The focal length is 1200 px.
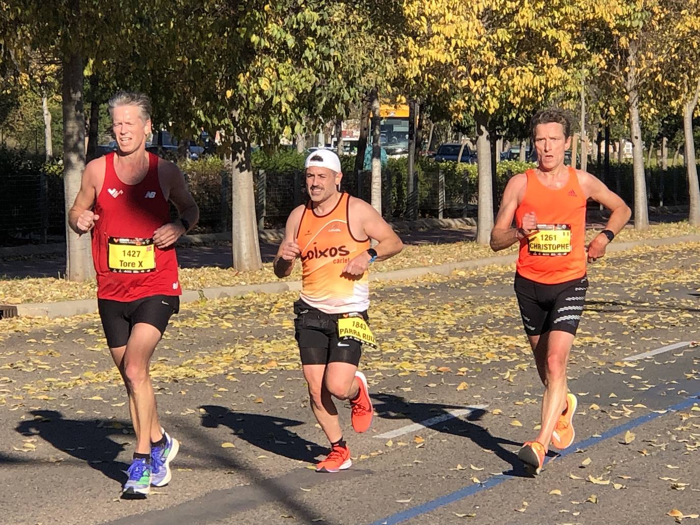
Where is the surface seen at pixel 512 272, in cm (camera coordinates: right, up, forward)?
(289, -17, 2128)

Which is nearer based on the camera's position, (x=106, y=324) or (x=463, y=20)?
(x=106, y=324)

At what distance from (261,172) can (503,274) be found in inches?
435

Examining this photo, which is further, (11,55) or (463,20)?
(463,20)

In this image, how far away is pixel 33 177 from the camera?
2480cm

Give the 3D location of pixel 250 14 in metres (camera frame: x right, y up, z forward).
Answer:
(-1.36, 3.40, 16.44)

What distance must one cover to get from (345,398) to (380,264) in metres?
14.2

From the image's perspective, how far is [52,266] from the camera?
2098 cm

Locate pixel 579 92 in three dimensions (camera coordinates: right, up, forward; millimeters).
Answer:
(5084, 3767, 26656)

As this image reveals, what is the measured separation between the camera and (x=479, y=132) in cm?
2586

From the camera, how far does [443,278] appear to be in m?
19.9

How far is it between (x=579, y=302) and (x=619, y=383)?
123 inches

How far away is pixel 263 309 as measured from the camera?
15047 mm

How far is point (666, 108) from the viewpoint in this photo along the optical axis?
33562mm

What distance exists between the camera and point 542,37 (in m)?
23.8

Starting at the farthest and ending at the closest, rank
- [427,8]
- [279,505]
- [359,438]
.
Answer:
[427,8]
[359,438]
[279,505]

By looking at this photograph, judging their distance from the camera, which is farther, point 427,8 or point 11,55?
point 427,8

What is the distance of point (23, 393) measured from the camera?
936 cm

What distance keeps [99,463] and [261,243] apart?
20720 millimetres

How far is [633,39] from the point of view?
98.0ft

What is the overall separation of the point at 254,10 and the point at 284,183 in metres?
15.0

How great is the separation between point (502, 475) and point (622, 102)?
85.9 feet

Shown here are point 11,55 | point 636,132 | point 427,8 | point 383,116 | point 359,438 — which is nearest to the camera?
point 359,438
